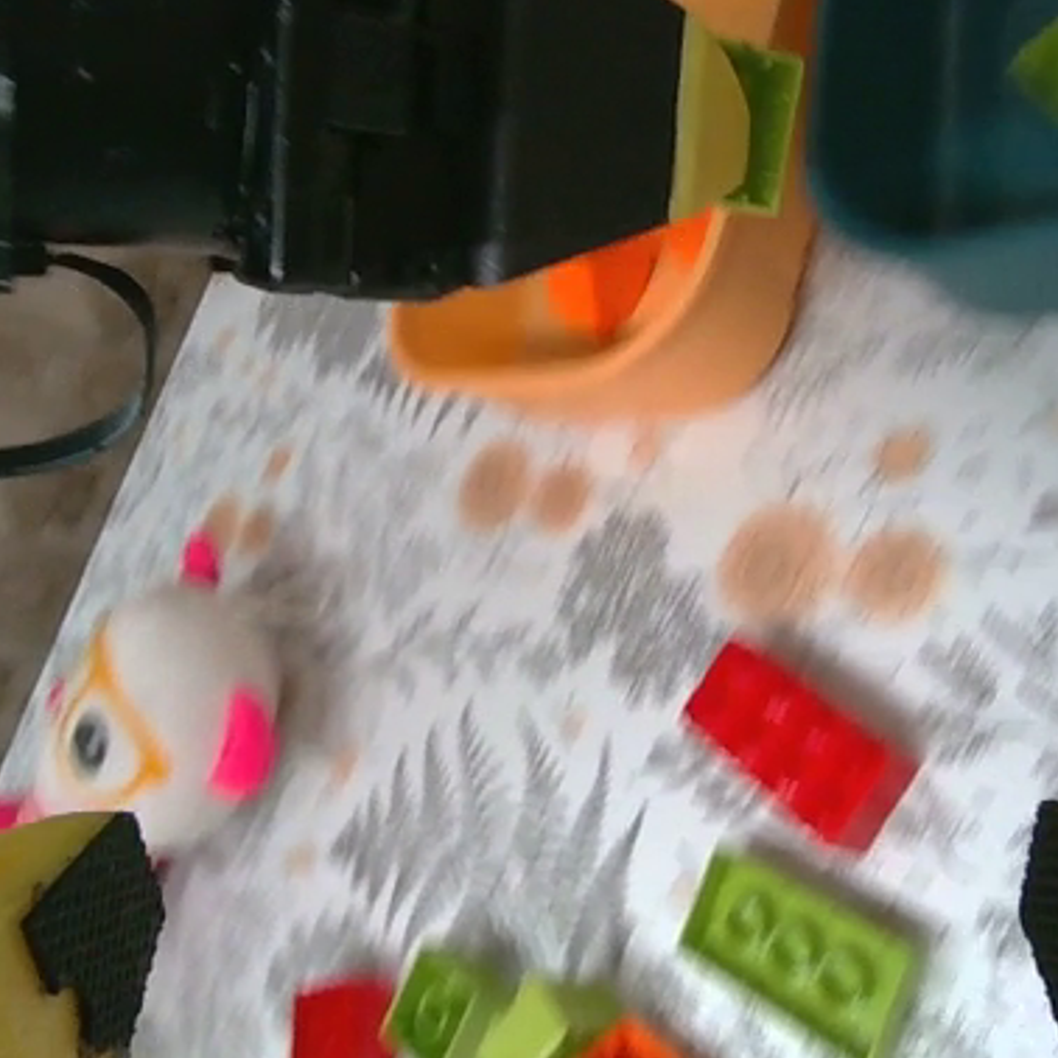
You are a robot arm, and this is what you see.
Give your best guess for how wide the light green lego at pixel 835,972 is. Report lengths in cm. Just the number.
3.2

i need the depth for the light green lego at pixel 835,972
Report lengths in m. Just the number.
0.282

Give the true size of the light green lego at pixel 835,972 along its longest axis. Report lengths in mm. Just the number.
65

